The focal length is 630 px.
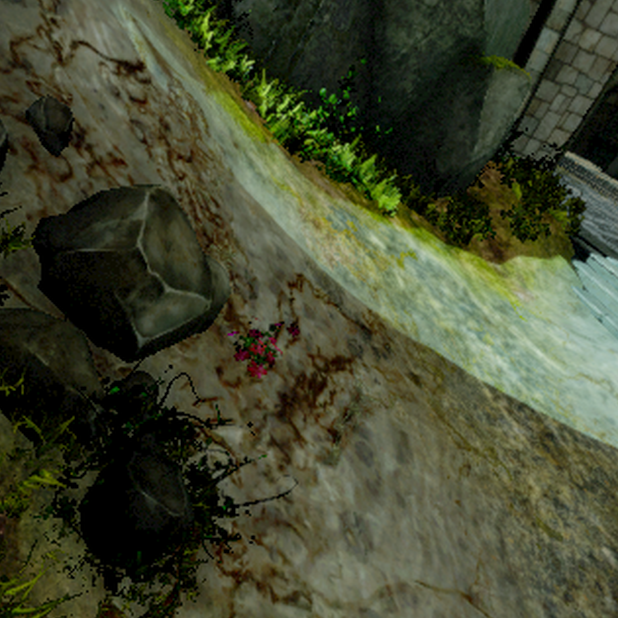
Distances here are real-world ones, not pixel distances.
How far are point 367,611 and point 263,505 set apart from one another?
1003 mm

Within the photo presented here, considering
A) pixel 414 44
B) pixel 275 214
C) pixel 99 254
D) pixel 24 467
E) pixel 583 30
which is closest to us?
pixel 24 467

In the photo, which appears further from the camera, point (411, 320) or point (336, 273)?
point (411, 320)

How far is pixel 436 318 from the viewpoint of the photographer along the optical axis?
7.82 meters

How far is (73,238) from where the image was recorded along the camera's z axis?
3638 millimetres

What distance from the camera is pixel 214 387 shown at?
434 cm

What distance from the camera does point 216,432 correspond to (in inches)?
163

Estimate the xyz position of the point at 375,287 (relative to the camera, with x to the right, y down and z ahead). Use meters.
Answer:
(0.70, -0.21, 7.22)

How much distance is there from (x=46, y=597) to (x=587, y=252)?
11.3 m

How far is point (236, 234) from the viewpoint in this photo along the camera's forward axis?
551cm

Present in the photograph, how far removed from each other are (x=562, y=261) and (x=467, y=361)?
16.9ft

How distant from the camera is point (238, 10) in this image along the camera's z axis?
8.65 m

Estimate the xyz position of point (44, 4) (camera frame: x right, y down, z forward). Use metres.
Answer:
(-2.06, -2.32, 4.83)

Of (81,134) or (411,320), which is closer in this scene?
(81,134)

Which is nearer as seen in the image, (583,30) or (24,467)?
(24,467)

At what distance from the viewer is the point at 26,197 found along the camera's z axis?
392 centimetres

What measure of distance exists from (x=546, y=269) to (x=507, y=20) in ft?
14.0

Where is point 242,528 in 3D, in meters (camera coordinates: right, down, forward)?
(-0.43, 1.40, 3.84)

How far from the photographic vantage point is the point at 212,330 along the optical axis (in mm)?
4627

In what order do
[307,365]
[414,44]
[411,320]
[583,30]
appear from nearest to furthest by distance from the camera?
[307,365], [411,320], [414,44], [583,30]

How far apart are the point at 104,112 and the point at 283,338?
2.26 m

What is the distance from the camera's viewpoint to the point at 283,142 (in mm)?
7532

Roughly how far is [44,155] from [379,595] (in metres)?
3.80
